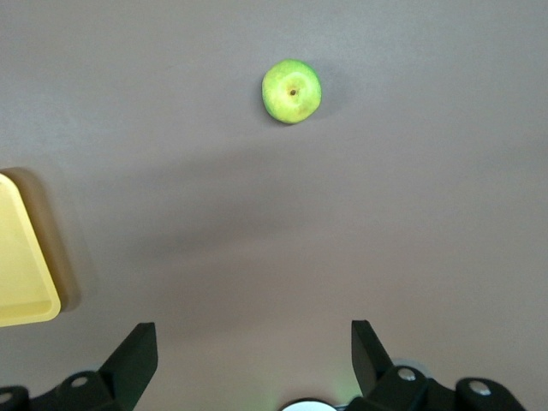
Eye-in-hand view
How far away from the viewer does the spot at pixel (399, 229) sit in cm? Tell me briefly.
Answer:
Close to 54.2 centimetres.
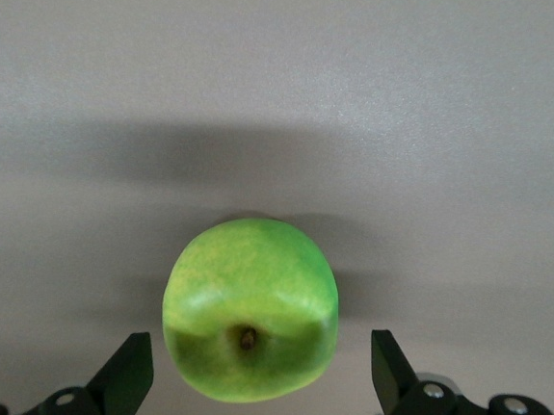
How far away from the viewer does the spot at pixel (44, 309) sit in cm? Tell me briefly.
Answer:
Close to 22.0 centimetres.
